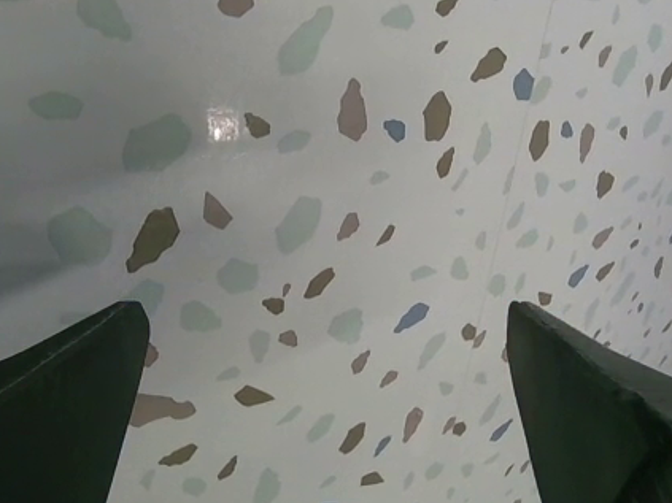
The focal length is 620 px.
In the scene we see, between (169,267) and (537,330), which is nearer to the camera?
(537,330)

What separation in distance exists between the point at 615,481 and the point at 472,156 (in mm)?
173

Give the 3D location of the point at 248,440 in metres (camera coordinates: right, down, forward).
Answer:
(-0.032, 0.070, 0.236)

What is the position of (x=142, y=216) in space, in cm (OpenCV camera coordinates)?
(-5.3, -1.0, 17.0)

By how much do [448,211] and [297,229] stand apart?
0.075m

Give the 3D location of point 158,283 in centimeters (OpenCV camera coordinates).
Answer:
(-5.1, 0.9, 18.2)

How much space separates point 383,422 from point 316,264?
105 mm

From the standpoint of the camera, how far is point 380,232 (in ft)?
0.759

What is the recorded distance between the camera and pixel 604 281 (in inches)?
14.81

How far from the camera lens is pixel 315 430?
0.259 metres

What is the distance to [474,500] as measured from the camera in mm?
390

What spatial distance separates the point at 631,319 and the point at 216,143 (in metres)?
0.364

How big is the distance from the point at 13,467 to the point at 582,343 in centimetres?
9.5

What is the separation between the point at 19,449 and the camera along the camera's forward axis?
9.5cm

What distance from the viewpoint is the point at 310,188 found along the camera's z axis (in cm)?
20.2

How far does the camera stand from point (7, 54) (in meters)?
0.133

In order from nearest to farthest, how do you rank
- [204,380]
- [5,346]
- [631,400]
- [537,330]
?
[631,400] → [537,330] → [5,346] → [204,380]

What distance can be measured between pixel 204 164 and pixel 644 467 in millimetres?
132

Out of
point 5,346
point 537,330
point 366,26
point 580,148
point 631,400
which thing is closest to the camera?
point 631,400

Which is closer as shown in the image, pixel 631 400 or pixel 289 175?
pixel 631 400

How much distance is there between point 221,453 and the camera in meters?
0.230

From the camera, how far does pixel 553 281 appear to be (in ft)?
1.098

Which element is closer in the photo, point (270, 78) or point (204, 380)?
point (270, 78)
